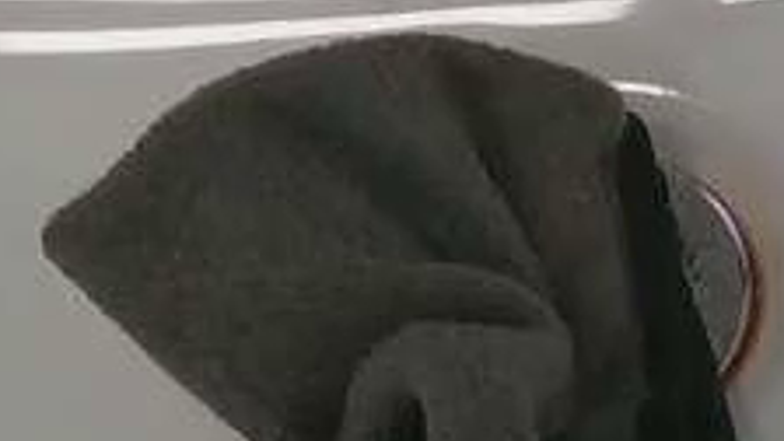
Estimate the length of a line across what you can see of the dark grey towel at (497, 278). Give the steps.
True size ≈ 8.0 cm
Edge pixels: (184, 387), (671, 219)
Size in pixels = √((671 - 184)² + (387 - 219)²) = 515 px
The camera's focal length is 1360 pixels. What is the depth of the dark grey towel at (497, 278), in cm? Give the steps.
Depth = focal length · true size / size in pixels = 1360 · 8.0 / 515 = 21.1 cm
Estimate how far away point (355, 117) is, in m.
0.20
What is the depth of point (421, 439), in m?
0.18
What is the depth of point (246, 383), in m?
0.20
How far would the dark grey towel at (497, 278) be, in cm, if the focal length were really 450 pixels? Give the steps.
Depth = focal length · true size / size in pixels = 450 · 8.0 / 515 = 7.0 cm
